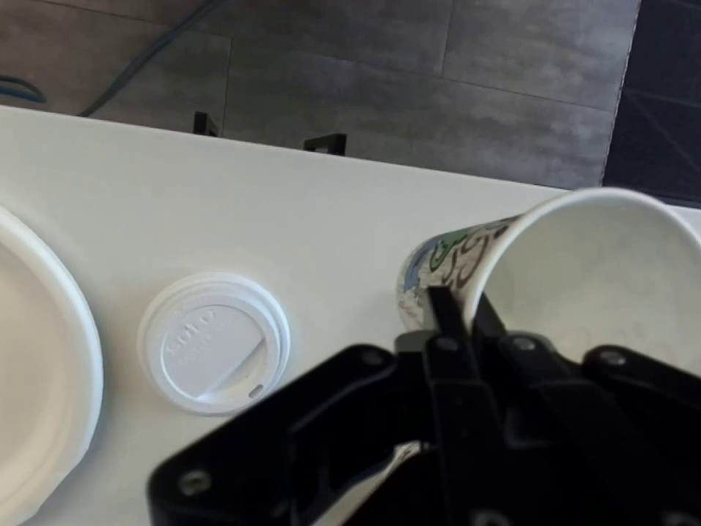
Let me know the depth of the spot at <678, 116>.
It's about 130.7 centimetres away.
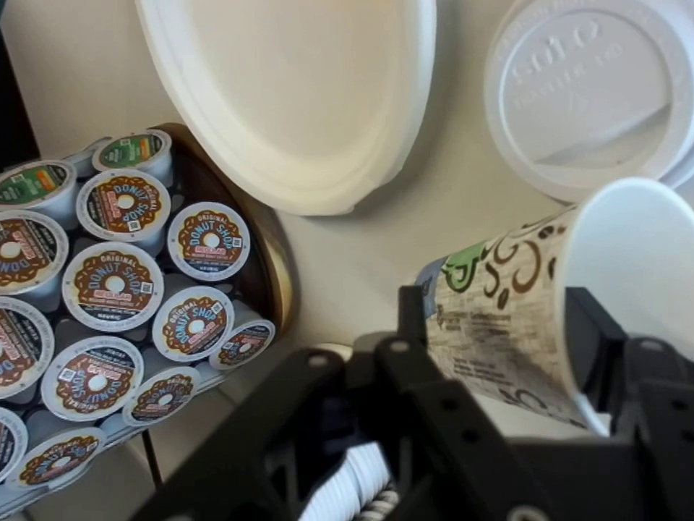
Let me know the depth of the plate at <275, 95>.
It's about 32.1 centimetres away.
